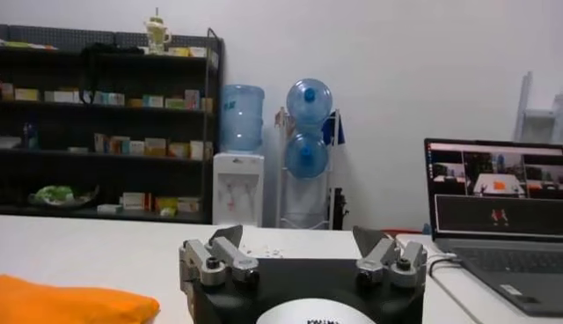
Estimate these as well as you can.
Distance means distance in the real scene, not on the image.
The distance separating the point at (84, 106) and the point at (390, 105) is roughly 2.01 meters.
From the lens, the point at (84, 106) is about 1.76 meters away.
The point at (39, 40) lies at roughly 1.98 meters from the camera.
